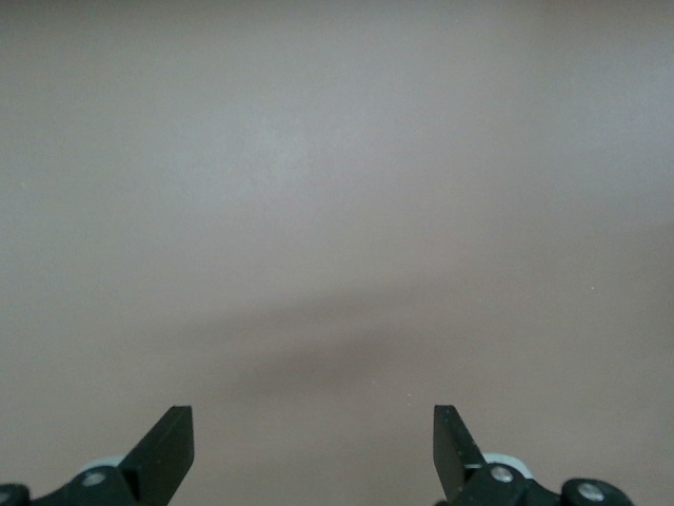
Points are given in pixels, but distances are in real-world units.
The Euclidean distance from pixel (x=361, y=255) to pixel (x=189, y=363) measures 29.5 cm.
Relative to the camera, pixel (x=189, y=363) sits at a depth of 58.8 cm.
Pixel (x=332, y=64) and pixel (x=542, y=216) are 38.7 cm apart.
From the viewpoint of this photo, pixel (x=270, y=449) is 61.7 cm away.
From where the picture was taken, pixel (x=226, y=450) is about 61.0 cm away.
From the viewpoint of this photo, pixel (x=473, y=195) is 60.8 cm away.
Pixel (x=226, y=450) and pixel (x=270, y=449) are 6.4 cm apart.
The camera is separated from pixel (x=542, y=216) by 62.5 cm.
